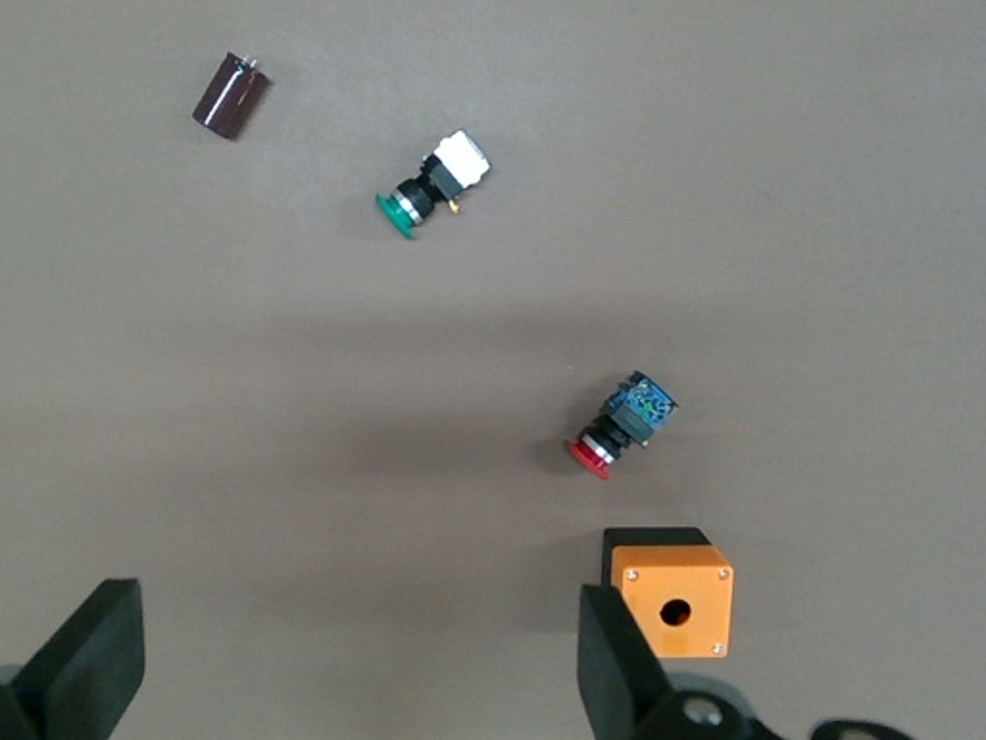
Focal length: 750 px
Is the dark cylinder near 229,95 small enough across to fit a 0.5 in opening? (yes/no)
No

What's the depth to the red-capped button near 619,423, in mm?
535 mm

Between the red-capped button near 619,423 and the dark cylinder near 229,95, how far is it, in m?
0.356 m

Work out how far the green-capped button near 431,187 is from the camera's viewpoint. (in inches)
20.0 in

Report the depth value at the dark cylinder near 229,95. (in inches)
19.7 in

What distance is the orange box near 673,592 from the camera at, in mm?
517 mm

